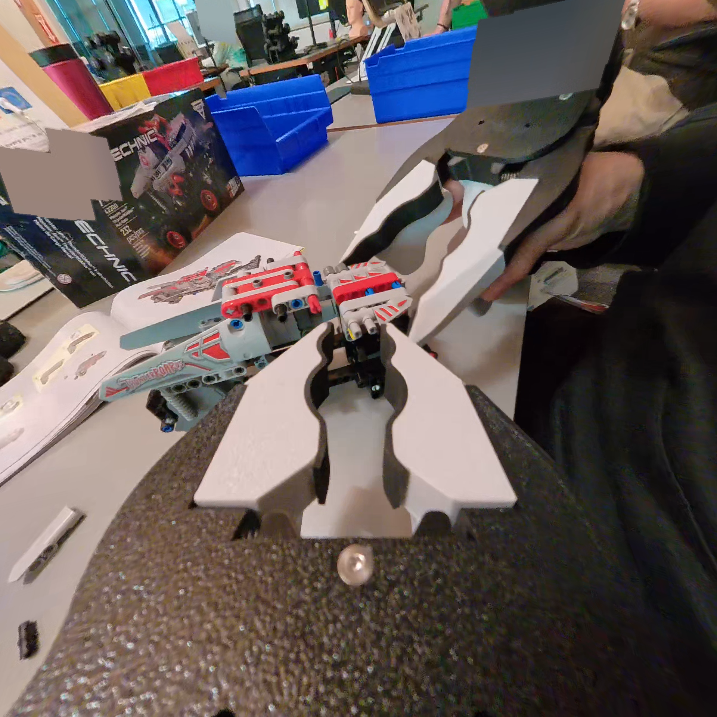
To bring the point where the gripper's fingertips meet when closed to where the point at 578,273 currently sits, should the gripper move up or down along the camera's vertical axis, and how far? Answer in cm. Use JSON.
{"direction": "up", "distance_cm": 25.3}

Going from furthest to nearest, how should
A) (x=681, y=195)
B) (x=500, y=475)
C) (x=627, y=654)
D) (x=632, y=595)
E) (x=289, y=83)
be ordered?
1. (x=289, y=83)
2. (x=681, y=195)
3. (x=632, y=595)
4. (x=500, y=475)
5. (x=627, y=654)

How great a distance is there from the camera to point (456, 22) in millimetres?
1480

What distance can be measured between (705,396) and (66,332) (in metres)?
0.474

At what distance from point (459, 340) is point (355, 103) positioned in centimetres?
94.2

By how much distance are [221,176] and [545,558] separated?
0.592 metres

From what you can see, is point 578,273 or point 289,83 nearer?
point 289,83

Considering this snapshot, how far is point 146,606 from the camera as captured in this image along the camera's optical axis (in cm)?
4.6

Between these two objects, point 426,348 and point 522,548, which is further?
point 426,348

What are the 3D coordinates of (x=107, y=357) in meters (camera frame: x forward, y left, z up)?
(0.260, 0.217, 0.001)

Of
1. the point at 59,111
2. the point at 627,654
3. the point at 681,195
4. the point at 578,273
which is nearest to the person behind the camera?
the point at 627,654

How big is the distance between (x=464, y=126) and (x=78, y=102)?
25.27 inches

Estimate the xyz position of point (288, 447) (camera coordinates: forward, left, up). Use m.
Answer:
(0.075, 0.018, -0.022)

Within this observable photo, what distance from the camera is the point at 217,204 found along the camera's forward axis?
473 millimetres

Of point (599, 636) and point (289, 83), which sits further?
point (289, 83)

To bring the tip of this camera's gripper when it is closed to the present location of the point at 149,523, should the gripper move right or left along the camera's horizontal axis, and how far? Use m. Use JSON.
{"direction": "left", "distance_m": 0.041}

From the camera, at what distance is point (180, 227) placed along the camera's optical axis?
16.14 inches

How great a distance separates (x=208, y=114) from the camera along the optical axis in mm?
446

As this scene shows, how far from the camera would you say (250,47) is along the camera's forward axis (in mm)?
3053

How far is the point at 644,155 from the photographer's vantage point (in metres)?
0.178

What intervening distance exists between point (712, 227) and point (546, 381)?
0.110 meters

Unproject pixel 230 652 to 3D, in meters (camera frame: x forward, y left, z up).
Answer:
(0.041, 0.017, -0.040)

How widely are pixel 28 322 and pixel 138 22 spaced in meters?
6.930

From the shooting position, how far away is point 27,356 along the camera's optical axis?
12.45 inches

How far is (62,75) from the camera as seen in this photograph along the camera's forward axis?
17.84 inches

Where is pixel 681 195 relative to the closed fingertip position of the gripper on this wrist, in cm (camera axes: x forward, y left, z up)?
(2.3, -18.9, 8.1)

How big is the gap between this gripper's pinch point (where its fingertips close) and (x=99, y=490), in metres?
0.203
